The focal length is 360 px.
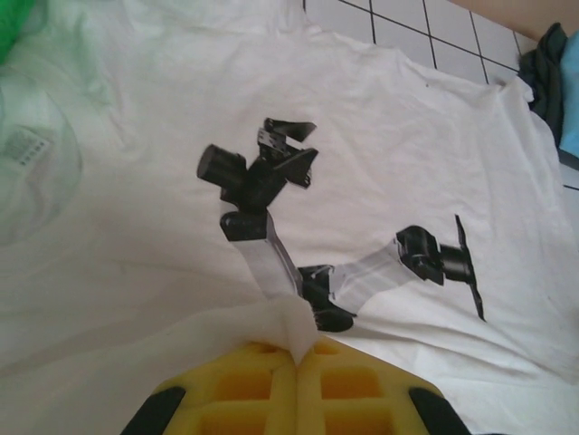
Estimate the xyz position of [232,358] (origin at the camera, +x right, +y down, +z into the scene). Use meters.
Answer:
(-0.012, 0.029, 0.075)

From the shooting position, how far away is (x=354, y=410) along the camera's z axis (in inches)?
2.30

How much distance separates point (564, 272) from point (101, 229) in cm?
52.3

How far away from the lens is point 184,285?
0.271 m

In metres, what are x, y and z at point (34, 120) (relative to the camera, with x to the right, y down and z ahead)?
(-0.193, -0.075, 0.270)

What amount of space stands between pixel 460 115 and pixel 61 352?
0.503m

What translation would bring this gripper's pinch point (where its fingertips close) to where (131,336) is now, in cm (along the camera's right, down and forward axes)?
(-11.0, 4.7, 15.3)

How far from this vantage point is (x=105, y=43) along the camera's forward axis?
0.314m

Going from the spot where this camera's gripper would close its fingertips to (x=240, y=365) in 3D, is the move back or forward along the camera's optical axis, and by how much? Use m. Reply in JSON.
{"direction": "back", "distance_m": 0.021}

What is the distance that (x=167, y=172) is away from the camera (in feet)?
0.972

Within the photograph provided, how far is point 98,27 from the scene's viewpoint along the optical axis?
12.48 inches

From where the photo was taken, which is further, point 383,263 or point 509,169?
point 509,169

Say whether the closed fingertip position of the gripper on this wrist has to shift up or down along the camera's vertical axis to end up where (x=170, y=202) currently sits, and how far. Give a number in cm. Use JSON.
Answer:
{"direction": "up", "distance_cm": 4.8}

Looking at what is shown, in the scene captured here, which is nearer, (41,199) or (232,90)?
(41,199)

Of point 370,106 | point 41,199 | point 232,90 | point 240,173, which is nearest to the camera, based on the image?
point 41,199

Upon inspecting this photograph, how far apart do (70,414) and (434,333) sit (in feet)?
0.982

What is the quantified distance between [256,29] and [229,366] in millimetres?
396

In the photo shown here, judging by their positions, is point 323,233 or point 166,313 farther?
point 323,233

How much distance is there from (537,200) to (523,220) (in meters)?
0.052

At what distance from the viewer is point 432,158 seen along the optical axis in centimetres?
42.4

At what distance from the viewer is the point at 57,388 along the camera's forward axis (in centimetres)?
22.2

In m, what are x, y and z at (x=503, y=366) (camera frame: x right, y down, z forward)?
(0.217, 0.148, 0.356)

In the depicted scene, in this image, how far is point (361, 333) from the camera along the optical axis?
30.9 centimetres

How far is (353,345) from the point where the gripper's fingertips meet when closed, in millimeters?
221

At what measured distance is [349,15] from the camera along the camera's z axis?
458mm

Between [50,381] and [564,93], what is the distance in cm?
68.5

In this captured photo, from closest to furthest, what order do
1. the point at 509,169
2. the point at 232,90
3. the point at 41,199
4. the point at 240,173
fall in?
the point at 41,199 < the point at 240,173 < the point at 232,90 < the point at 509,169
